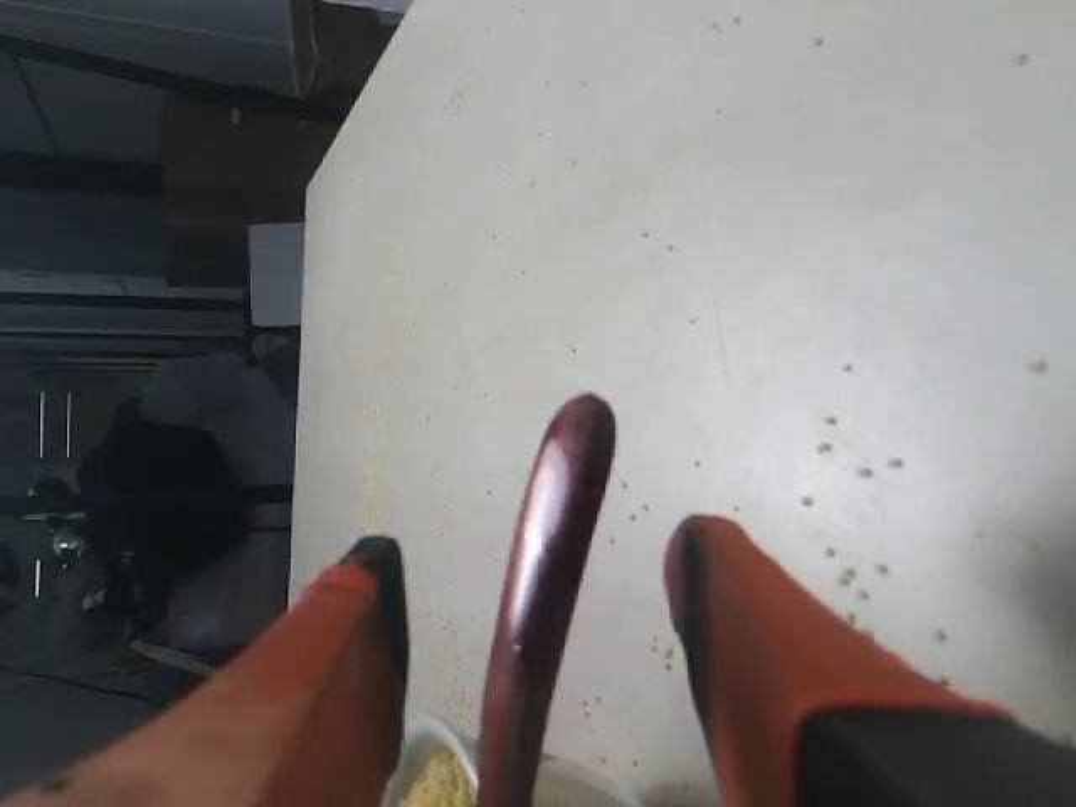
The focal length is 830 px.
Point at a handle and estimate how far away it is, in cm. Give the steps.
Pixel: (562, 469)
Opposite edges: (503, 592), (573, 608)
Size in the image = sqrt((573 - 503)**2 + (608 - 592)**2) = 72 px
True size ~ 1.1 cm
Depth = focal length * true size / size in the image = 830 * 1.1 / 72 = 12.7 cm
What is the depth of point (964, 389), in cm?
12.6
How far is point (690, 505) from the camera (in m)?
0.193
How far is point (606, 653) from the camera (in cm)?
22.9
